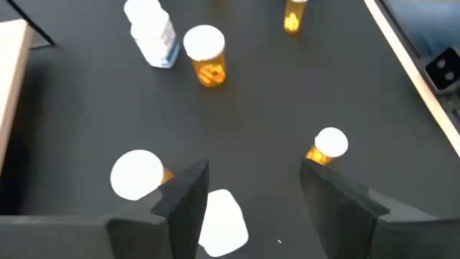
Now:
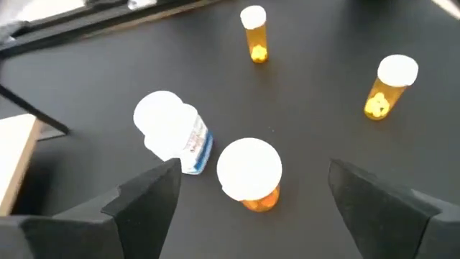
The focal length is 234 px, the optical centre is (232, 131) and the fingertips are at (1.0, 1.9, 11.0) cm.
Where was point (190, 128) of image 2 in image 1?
[163, 25]
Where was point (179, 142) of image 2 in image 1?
[156, 32]
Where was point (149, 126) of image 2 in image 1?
[135, 17]
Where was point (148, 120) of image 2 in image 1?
[135, 13]
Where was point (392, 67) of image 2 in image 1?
out of view
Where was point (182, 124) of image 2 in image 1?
[159, 18]
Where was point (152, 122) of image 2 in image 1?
[138, 15]
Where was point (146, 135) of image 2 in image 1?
[133, 25]
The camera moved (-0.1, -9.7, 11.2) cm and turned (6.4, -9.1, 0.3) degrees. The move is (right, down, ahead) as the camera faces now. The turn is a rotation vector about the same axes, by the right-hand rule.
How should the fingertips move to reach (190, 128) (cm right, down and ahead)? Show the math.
In image 1: (163, 25)
Lens distortion: small
With the camera's turn undone = (163, 25) rotated by (-6.4, 9.1, -0.3) degrees = (203, 58)
Disparity in y = 58 - 128 = -70 px
Pixels from centre = 58 - 131 = -73 px
Depth = (focal length * move down - pixels from centre * move ahead) / disparity = (234 * (-9.7) - (-73) * 11.2) / (-70) = (-2269.8 - (-817.6)) / (-70) = -1452.2 / (-70) = 20.7 cm
Right of the camera = (x - centre x) * depth / focal length = (190 - 232) * 20.7 / 234 = -3.7 cm
Down from the camera = (y - centre y) * depth / focal length = (128 - 131) * 20.7 / 234 = -0.3 cm
From the fingertips = (right, down, depth) - fingertips = (-3.7, -0.3, 20.7) - (1.0, 1.9, 11.0) = (-4.7, -2.2, 9.7) cm
Would the fingertips close on that exact spot? no
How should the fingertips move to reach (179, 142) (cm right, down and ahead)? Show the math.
In image 1: (156, 32)
Lens distortion: small
With the camera's turn undone = (156, 32) rotated by (-6.4, 9.1, -0.3) degrees = (197, 65)
Disparity in y = 65 - 142 = -77 px
Pixels from centre = 65 - 131 = -66 px
Depth = (focal length * move down - pixels from centre * move ahead) / disparity = (234 * (-9.7) - (-66) * 11.2) / (-77) = (-2269.8 - (-739.2)) / (-77) = -1530.6 / (-77) = 19.9 cm
Right of the camera = (x - centre x) * depth / focal length = (179 - 232) * 19.9 / 234 = -4.5 cm
Down from the camera = (y - centre y) * depth / focal length = (142 - 131) * 19.9 / 234 = 0.9 cm
From the fingertips = (right, down, depth) - fingertips = (-4.5, 0.9, 19.9) - (1.0, 1.9, 11.0) = (-5.5, -1.0, 8.9) cm
Would the fingertips close on that exact spot? no
